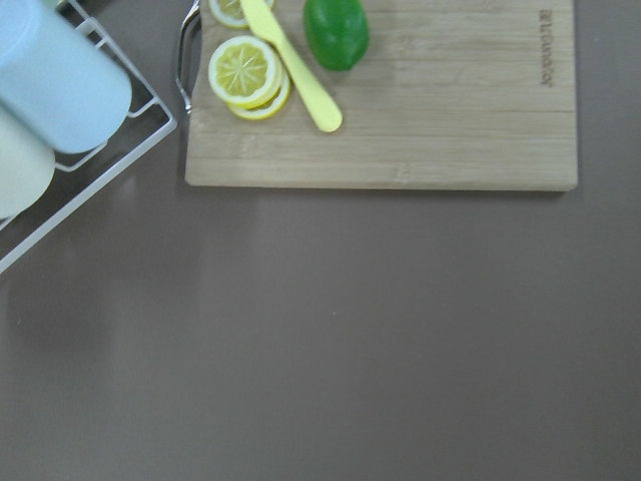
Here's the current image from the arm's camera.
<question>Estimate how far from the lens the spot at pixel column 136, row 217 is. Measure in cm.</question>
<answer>41.3 cm</answer>
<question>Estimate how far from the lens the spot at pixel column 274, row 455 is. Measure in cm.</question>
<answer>38.1 cm</answer>
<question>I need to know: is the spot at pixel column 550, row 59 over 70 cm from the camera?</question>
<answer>no</answer>
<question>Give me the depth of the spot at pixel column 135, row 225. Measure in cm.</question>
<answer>41.2 cm</answer>
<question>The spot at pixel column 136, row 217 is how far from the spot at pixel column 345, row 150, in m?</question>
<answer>0.193 m</answer>
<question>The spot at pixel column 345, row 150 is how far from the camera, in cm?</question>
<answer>39.5 cm</answer>
